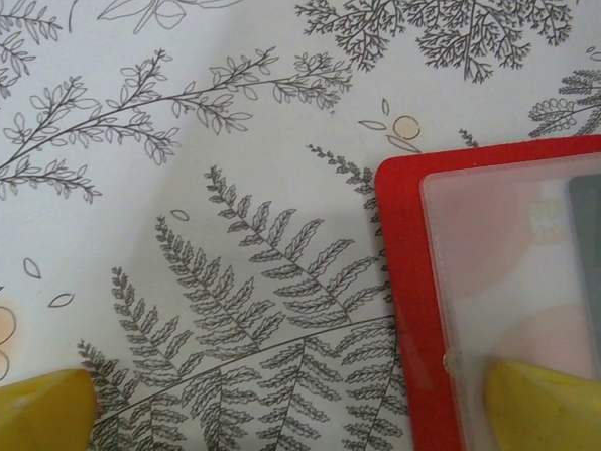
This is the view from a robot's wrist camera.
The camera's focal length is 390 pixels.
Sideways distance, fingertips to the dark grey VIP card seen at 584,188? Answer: Right: 7.5 centimetres
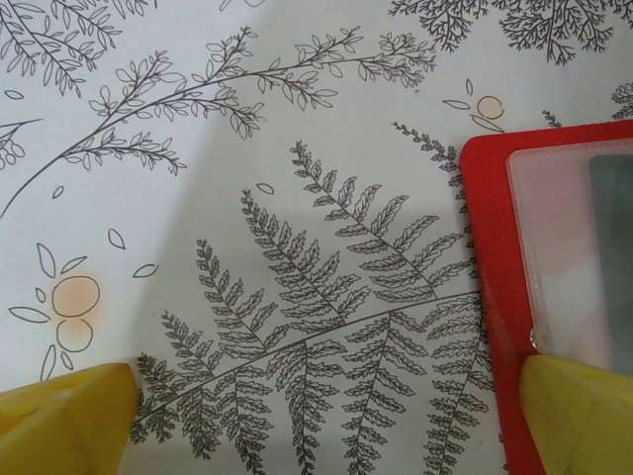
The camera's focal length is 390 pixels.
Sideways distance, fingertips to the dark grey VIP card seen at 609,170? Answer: Right: 7.2 centimetres
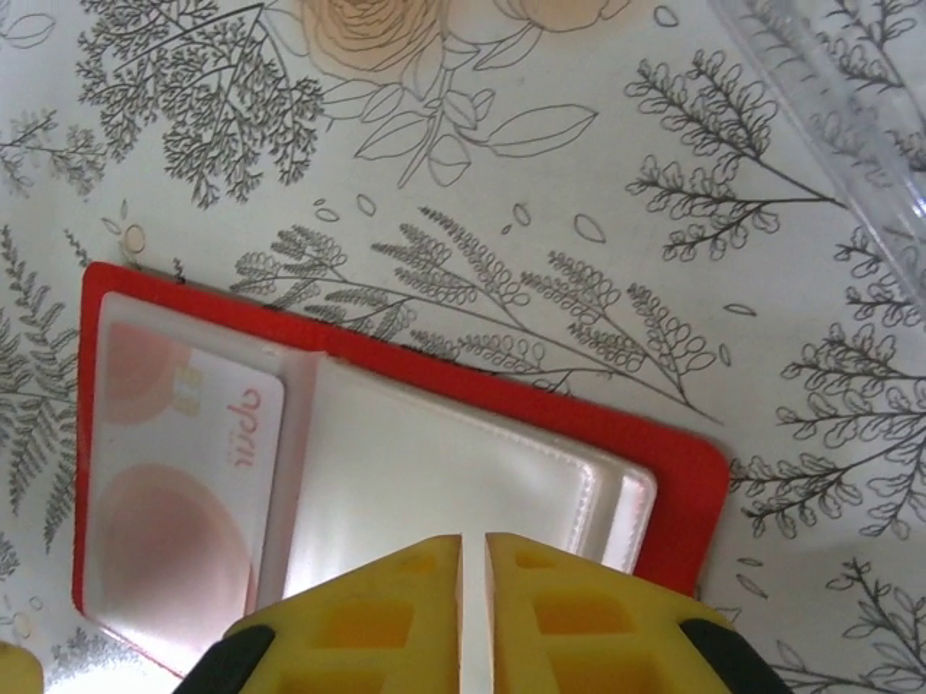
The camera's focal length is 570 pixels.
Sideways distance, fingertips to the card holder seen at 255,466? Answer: Left: 4.9 centimetres
